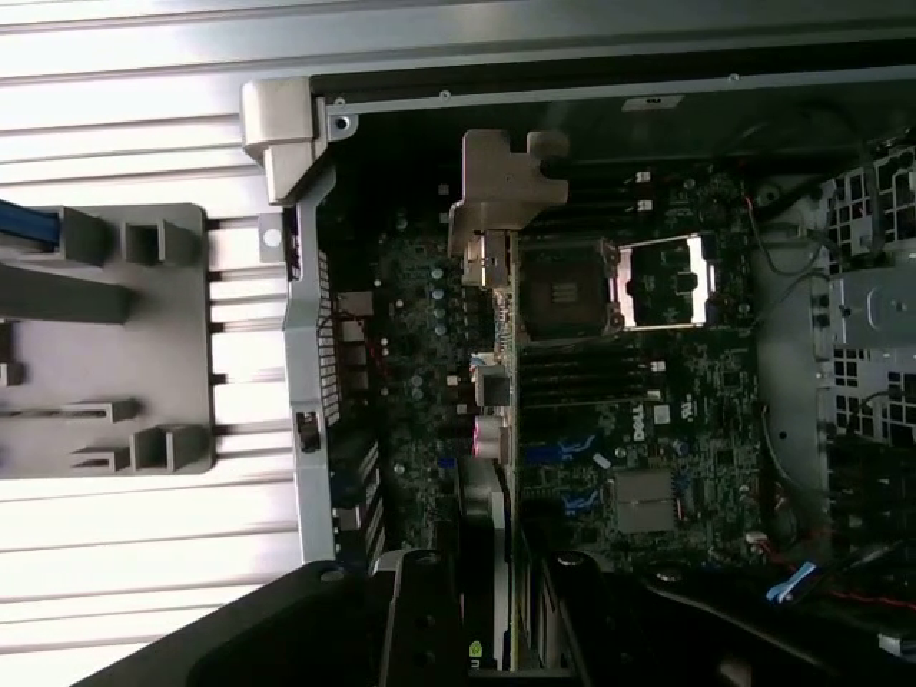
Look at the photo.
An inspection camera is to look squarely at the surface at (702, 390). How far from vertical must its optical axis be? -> 1°.
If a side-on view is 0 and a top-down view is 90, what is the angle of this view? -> 89°.
